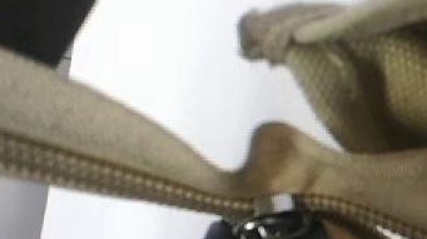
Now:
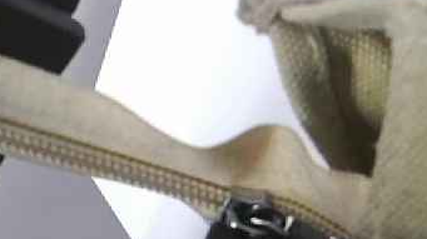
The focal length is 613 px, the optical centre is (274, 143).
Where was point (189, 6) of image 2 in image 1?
[136, 73]
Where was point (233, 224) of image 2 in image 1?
moved
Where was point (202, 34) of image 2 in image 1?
[154, 98]
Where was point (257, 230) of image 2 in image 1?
moved
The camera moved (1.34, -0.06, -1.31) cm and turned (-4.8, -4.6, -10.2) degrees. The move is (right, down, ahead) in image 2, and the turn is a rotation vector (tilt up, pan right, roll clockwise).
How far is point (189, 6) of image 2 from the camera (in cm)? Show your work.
In image 1: (136, 73)
Lens distortion: small
Without the rotation = (136, 73) rotated by (4.8, 4.6, 10.2) degrees = (204, 3)
Disparity in x = 204 - 189 = 15 px
Pixels from centre = 204 - 274 = -70 px
Depth = (focal length * move right - pixels from centre * move ahead) / disparity = (613 * 1.34 - (-70) * (-1.31)) / 15 = (821.42 - 91.7) / 15 = 729.72 / 15 = 48.6 cm
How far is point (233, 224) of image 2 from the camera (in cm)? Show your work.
In image 1: it moved, so can't triangulate
Depth ≈ 10.8 cm
